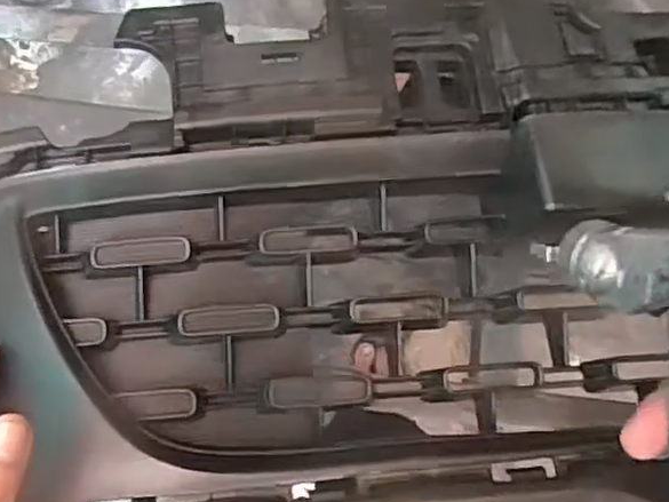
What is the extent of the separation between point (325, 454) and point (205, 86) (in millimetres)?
182

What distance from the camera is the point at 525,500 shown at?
1.028 feet

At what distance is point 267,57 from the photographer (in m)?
0.35

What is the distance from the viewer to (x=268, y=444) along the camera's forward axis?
331mm

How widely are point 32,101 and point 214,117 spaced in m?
0.61

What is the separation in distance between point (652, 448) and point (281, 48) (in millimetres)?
233

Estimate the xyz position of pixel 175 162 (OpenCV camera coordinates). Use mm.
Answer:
(-76, -42, 336)

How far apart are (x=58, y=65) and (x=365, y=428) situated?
1.10m

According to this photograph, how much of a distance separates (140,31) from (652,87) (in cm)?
25.6

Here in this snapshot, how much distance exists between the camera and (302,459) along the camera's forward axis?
1.092 ft

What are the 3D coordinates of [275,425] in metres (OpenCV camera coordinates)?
(-0.028, 0.080, 0.335)

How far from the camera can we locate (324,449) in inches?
13.31

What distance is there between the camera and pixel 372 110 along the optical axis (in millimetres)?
353

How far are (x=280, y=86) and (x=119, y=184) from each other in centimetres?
9.2

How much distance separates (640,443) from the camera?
0.29m

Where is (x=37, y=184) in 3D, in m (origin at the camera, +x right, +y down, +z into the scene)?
(-0.141, -0.031, 0.325)

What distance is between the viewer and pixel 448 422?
1.161 feet

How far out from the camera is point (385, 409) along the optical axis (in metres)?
0.35
